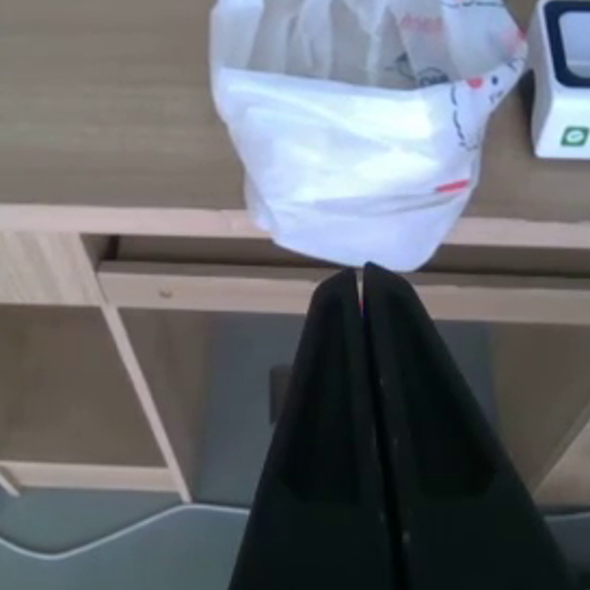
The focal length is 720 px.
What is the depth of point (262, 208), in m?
0.484
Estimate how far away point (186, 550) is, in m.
1.103
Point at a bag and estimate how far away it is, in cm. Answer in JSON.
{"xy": [368, 39], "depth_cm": 63.1}
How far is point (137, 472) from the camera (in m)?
1.059
